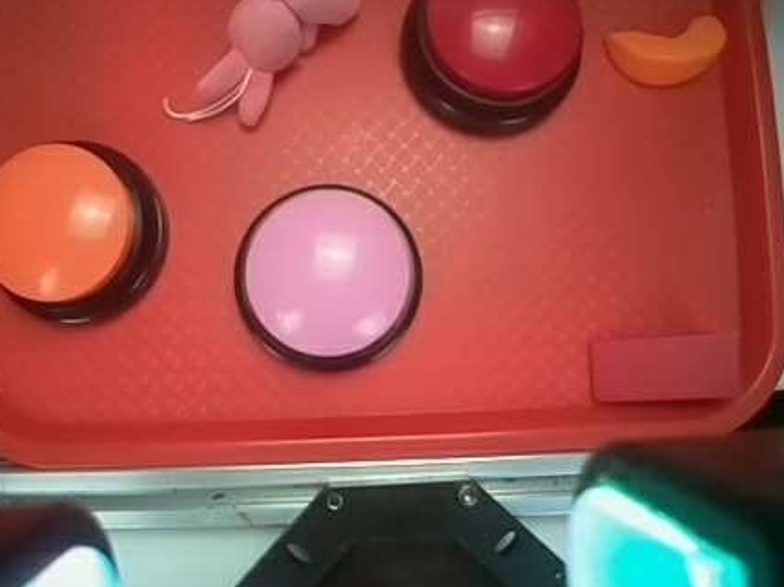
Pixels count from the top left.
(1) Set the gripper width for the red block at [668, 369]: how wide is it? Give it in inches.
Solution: approx. 1.2 inches
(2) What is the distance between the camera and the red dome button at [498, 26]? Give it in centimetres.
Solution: approx. 26.4 centimetres
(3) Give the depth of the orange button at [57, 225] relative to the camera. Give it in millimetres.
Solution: approx. 257 millimetres
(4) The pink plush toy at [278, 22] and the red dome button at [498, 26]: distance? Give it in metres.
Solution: approx. 0.100 metres
